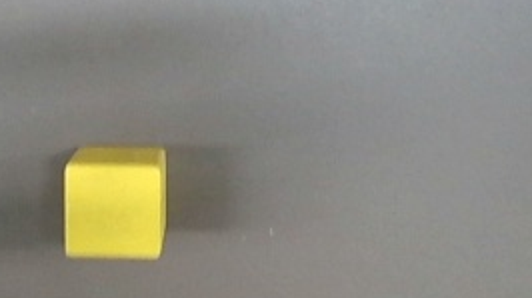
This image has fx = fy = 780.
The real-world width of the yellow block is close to 5.2 centimeters.
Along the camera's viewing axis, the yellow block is 39.8 centimeters out.
